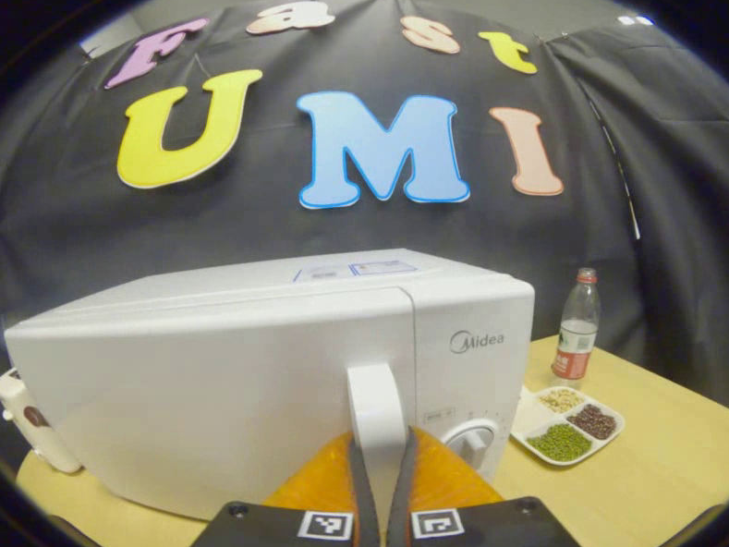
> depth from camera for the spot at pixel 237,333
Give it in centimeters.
13.0 centimeters.
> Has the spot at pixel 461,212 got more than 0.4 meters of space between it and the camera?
Yes.
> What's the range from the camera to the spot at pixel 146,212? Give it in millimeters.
479 millimeters.
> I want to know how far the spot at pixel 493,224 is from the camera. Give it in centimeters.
63.0 centimeters.
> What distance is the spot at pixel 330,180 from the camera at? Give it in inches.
22.4 inches.
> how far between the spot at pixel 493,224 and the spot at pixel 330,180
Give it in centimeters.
38.0 centimeters.
